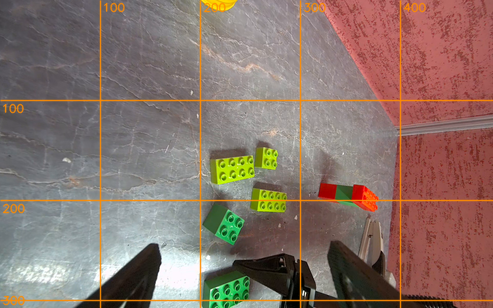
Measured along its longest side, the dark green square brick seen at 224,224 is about 4.8 cm.
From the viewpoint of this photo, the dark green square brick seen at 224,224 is 21.1 cm away.
